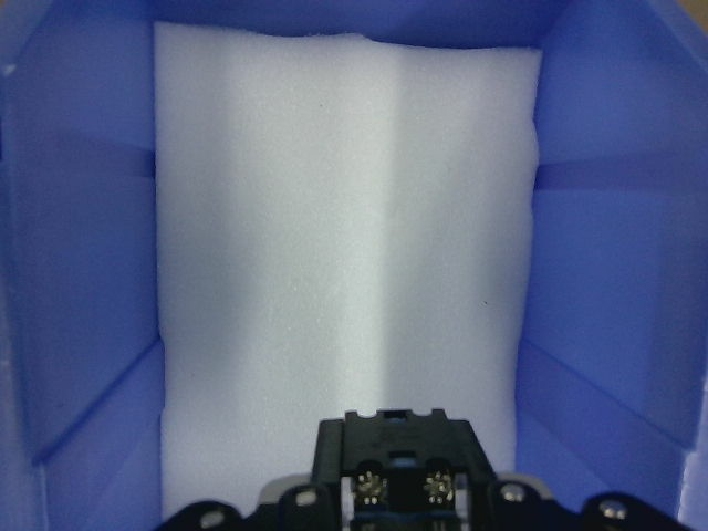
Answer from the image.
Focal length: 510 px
Input: is the spot at pixel 537,222 closer than 40 cm to the camera
Write 1 for yes and 0 for no.
Output: 1
Input: Depth estimate for the spot at pixel 600,481, please. Answer in centimetres. Leave out the unit.
Output: 19.2
Input: Straight-line distance, the spot at pixel 565,64 to the spot at pixel 600,481? Answer in centimetres. Leave out the unit.
Output: 16.6
Input: What's the range from the camera to the spot at pixel 565,64? Answer in centimetres. Leave out the unit.
Output: 21.5
Input: What distance is the spot at pixel 230,456 from the camera at? Answer in centimetres. Leave out the unit.
Output: 24.3
Input: How far apart are the spot at pixel 378,199 and the spot at pixel 537,222 in real space, point to point? Answer in centimetres. Leave out the unit.
Output: 7.4
